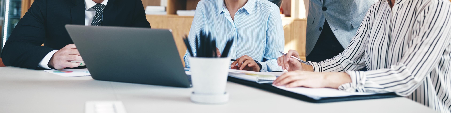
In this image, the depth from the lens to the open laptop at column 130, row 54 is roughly 105.0 cm.
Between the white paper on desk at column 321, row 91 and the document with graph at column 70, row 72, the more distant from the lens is the document with graph.
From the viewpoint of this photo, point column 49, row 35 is 190.8 cm away.
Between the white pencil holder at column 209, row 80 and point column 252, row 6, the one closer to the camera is the white pencil holder at column 209, row 80.
